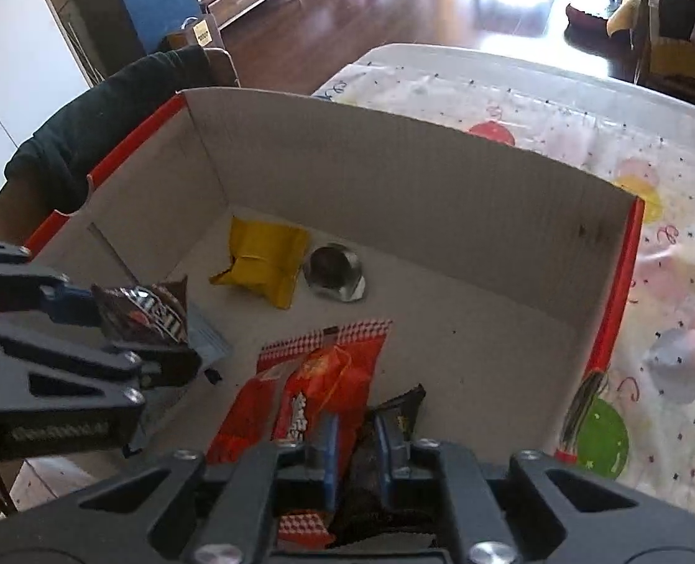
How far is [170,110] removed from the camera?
27.2 cm

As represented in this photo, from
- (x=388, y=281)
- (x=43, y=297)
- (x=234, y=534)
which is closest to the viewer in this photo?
(x=234, y=534)

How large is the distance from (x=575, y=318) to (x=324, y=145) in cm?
17.1

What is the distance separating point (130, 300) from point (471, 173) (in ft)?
0.559

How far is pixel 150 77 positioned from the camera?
1.650ft

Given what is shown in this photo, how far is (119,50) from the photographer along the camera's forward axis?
69.50 inches

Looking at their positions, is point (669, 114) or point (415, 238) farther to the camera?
point (669, 114)

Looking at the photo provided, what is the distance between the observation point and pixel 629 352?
0.232 meters

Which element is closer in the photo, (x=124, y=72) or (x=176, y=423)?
(x=176, y=423)

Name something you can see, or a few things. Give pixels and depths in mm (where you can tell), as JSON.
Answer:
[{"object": "chocolate pouch", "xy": [148, 312], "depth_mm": 201}, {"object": "box", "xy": [429, 185], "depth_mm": 233}, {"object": "dark wrapper", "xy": [400, 409]}, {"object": "red bag", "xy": [317, 388], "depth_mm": 186}]

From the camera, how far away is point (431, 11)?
2.284 meters

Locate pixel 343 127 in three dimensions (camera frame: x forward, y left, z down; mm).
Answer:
(238, 2, -82)

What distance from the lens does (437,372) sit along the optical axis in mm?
245

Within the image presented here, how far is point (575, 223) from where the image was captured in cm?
19.5

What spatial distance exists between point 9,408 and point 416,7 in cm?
282.5

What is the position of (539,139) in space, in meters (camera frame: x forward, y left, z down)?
(0.351, -0.158, -0.121)

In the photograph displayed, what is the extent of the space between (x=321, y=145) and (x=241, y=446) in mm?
166

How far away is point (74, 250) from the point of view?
9.53 inches
